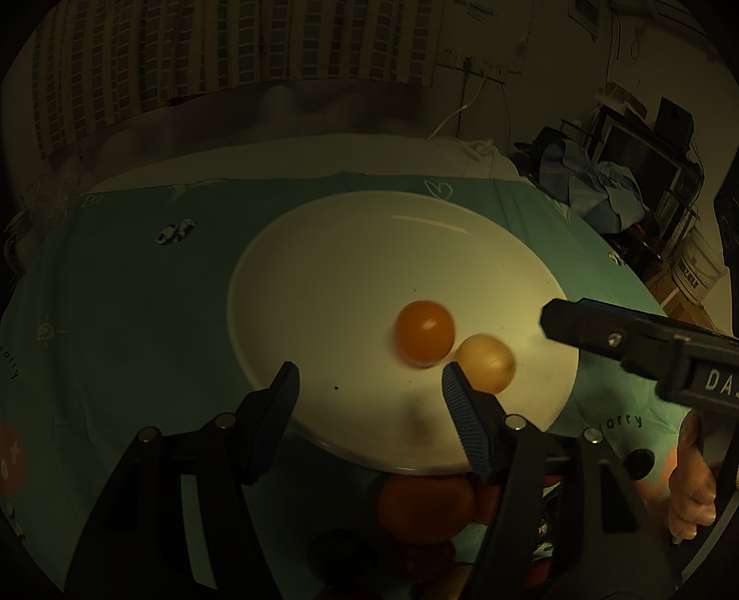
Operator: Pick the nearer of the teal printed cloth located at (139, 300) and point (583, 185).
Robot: teal printed cloth located at (139, 300)
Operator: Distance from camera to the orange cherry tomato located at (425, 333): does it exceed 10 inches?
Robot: No.
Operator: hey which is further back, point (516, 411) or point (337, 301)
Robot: point (337, 301)
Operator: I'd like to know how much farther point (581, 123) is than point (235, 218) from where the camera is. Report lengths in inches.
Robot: 24.9
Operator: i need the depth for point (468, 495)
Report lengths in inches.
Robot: 3.8
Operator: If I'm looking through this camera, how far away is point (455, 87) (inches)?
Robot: 32.9
